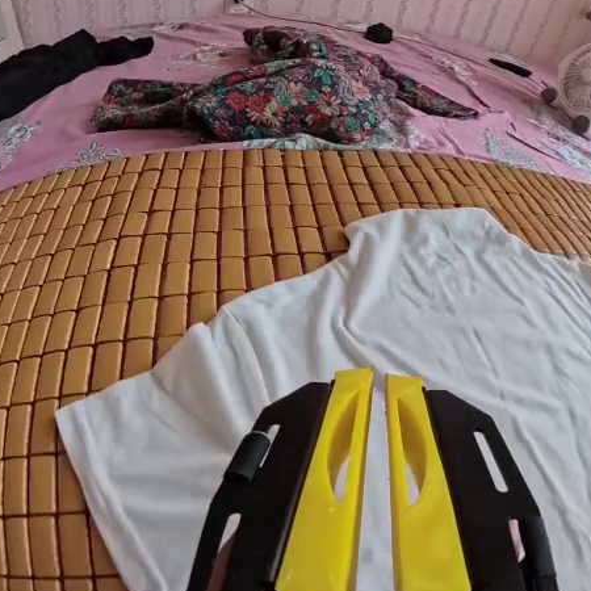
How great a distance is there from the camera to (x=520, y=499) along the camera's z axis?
0.061 meters

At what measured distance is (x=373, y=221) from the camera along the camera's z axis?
331 millimetres

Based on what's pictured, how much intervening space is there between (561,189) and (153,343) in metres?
0.565

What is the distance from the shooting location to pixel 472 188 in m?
0.410

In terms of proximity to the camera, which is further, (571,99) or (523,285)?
(571,99)

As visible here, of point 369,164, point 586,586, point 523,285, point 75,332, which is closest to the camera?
point 586,586

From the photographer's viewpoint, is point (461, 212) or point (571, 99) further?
point (571, 99)

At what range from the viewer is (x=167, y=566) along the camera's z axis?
15.4 centimetres

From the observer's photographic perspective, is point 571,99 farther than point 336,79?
Yes

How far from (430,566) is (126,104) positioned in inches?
25.59

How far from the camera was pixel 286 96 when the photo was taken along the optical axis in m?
0.436

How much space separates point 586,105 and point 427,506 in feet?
3.343

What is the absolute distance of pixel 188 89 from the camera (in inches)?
20.45

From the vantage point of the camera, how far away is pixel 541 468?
0.620 ft

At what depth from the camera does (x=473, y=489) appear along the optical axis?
66mm

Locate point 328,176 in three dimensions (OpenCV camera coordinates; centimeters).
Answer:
(3.3, -13.1, 40.3)

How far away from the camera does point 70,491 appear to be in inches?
7.15

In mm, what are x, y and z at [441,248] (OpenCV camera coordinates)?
(130, -46, 317)

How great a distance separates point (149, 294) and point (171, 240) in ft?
0.200

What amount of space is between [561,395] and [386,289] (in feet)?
0.540

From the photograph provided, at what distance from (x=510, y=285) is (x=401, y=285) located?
109mm

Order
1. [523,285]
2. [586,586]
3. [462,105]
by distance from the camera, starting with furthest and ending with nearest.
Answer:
[462,105]
[523,285]
[586,586]

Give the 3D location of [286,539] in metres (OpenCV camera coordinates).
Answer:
(-0.004, 0.048, 0.064)
